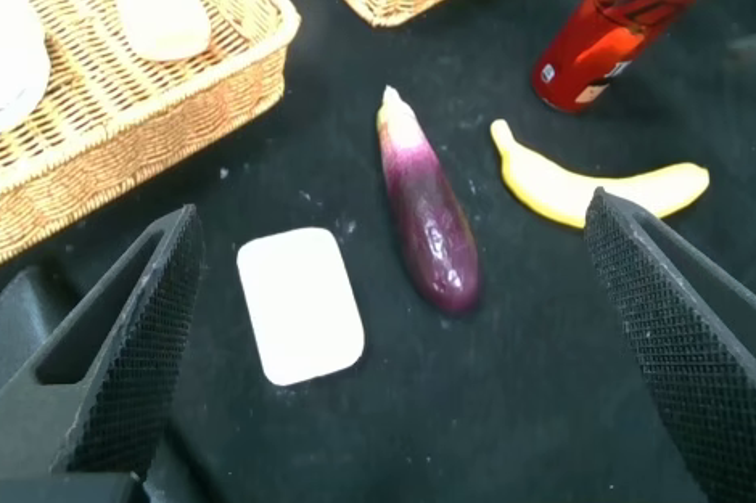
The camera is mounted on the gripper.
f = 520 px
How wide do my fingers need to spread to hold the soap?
6.1 cm.
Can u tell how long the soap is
8.6 cm.
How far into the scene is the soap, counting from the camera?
29.6 cm.
